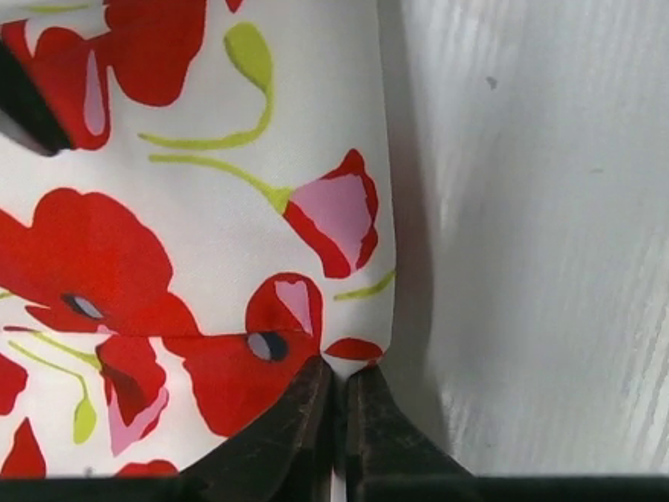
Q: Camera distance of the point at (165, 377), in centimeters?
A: About 17.2 cm.
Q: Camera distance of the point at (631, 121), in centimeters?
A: About 13.3 cm.
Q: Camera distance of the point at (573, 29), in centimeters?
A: About 13.4 cm.
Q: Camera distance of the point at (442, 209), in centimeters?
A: About 15.1 cm.
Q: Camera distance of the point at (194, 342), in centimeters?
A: About 16.7 cm.
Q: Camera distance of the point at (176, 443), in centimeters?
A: About 17.1 cm.
